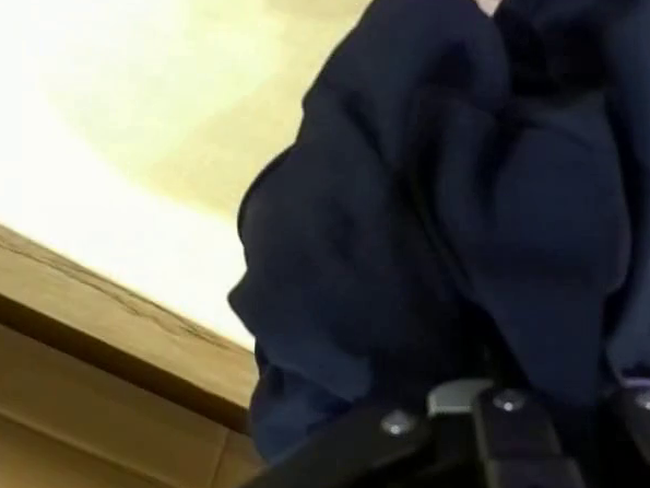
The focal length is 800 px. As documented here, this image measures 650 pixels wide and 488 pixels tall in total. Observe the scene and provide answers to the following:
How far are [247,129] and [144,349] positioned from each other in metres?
0.638

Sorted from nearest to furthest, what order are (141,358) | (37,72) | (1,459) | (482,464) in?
(482,464) < (37,72) < (1,459) < (141,358)

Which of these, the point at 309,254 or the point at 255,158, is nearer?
the point at 309,254

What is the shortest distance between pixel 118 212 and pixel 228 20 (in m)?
0.220

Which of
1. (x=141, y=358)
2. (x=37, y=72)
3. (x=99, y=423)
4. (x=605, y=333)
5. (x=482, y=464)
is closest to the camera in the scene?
(x=482, y=464)

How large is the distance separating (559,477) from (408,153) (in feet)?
0.216

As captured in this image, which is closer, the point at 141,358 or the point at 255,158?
the point at 255,158

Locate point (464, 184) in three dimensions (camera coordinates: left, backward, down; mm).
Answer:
(-24, -136, -10)

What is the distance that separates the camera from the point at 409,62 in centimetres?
14.4

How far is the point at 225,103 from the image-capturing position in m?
0.791

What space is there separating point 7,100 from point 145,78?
0.135 meters

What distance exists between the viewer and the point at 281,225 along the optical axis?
0.150m

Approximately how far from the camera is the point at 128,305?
1.307 meters

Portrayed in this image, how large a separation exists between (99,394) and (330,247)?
1110 millimetres

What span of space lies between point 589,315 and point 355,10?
669mm

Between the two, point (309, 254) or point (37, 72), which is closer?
point (309, 254)

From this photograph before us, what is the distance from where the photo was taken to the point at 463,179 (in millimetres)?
137

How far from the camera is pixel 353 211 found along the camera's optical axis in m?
0.145

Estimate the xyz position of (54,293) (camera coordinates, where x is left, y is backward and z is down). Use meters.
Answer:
(0.425, -1.307, 0.081)

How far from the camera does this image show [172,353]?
4.353 ft

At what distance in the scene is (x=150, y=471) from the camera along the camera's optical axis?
1.067 meters

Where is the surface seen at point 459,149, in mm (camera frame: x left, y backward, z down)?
(-23, -138, -16)

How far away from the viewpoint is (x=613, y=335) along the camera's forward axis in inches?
5.36
